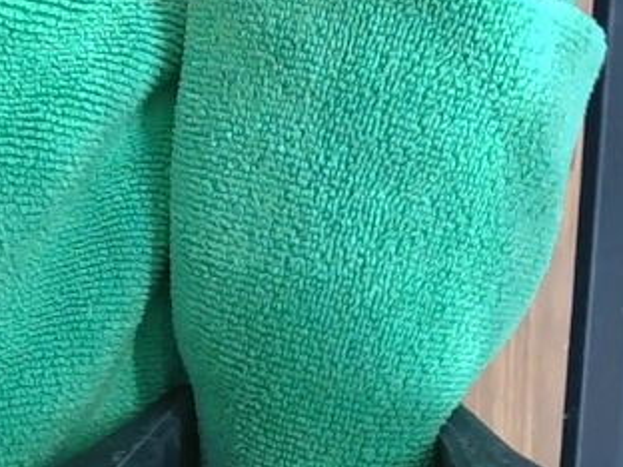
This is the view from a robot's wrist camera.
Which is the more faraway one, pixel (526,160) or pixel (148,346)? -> Pixel (148,346)
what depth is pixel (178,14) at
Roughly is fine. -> Approx. 13 cm
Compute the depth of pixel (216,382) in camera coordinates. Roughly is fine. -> Approx. 12 cm
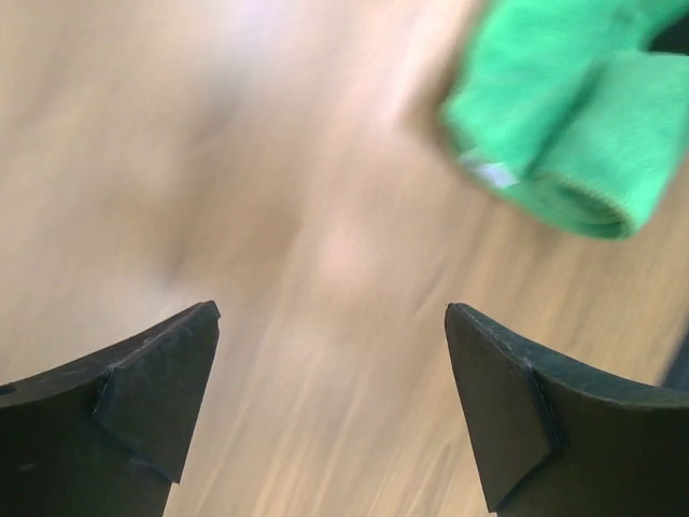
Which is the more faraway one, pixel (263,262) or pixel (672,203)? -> Pixel (672,203)
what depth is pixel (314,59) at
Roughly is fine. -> Approx. 22 cm
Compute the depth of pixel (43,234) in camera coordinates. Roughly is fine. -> Approx. 20 cm
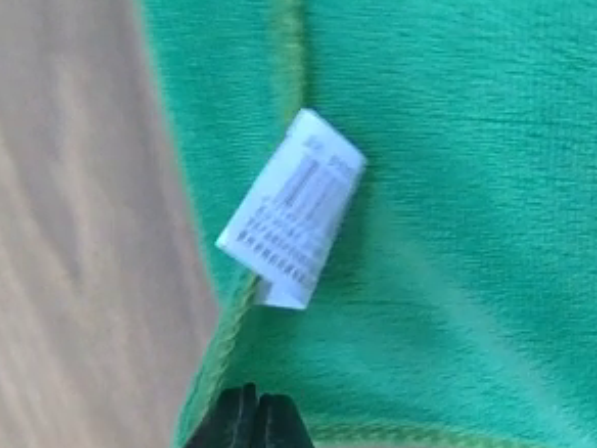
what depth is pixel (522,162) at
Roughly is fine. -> Approx. 13 cm
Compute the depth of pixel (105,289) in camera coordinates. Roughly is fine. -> Approx. 18 cm
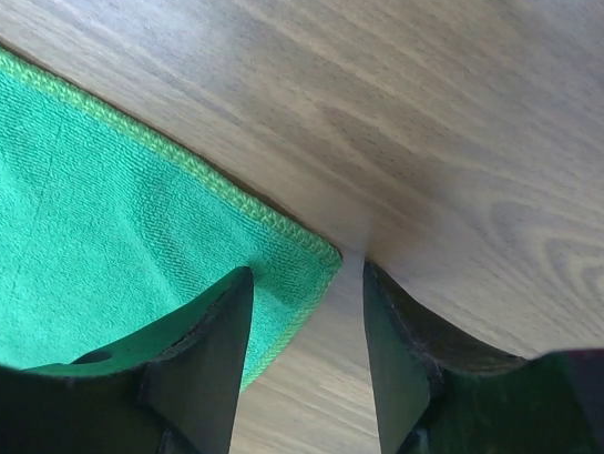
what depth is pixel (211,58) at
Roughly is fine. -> Approx. 12 cm
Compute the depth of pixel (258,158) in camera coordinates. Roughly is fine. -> Approx. 13 cm
